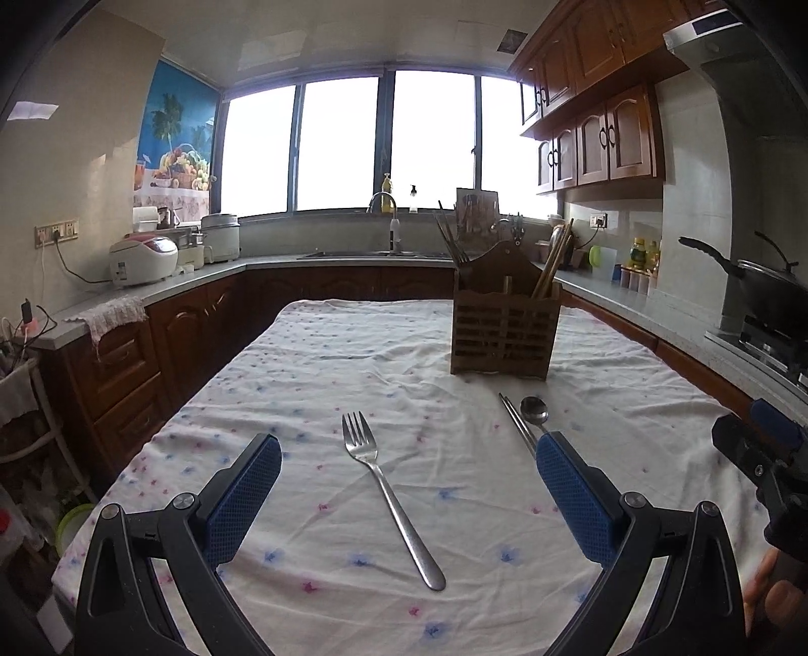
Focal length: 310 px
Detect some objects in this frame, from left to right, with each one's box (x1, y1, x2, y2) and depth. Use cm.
- white rice cooker: [201, 213, 240, 262], 151.4 cm
- silver fork: [342, 412, 446, 591], 27.7 cm
- wooden utensil holder: [450, 242, 562, 379], 40.4 cm
- metal chopsticks: [498, 393, 538, 458], 28.3 cm
- metal spoon: [520, 396, 549, 434], 32.4 cm

